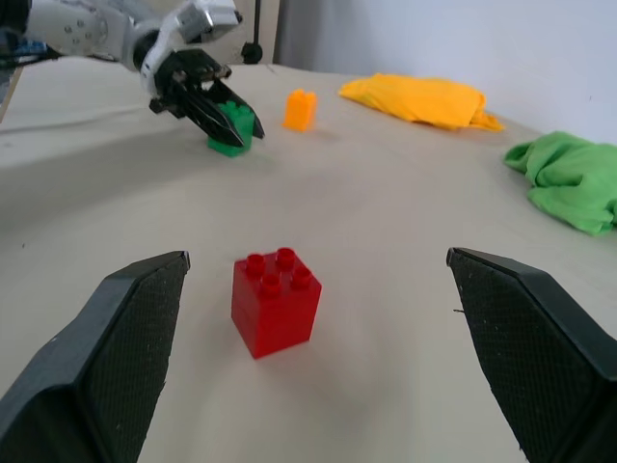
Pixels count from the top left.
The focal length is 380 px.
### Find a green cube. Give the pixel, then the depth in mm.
<240, 123>, 368 millimeters

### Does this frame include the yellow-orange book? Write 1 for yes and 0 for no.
0

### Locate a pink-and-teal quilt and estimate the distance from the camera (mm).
Not in the image

